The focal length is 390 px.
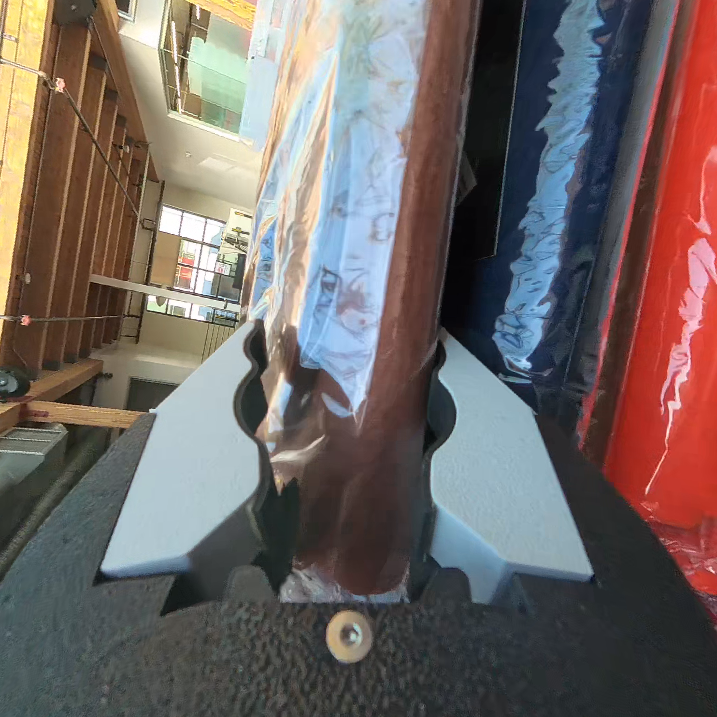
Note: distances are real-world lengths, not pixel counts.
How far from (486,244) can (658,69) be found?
0.221 feet

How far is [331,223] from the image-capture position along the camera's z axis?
10.8cm

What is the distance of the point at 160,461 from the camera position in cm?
7.7

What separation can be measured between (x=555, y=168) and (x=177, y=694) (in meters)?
0.146

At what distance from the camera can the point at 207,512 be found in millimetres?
67

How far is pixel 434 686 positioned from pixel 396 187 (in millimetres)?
102

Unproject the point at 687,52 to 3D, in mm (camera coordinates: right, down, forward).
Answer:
(141, -132, 175)

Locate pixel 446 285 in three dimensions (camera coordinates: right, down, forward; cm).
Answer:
(3.2, -2.7, 14.6)

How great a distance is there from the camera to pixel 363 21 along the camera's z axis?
10.7 cm

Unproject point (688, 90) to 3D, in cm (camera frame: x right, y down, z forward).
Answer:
(14.3, -11.7, 17.7)

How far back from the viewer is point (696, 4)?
0.571ft

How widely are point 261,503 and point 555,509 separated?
53 mm

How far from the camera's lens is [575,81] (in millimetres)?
119

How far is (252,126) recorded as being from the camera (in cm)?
243.1

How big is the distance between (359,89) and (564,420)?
112 mm

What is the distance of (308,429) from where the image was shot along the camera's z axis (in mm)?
114

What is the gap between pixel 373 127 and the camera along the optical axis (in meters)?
0.105

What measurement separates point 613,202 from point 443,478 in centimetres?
10.5
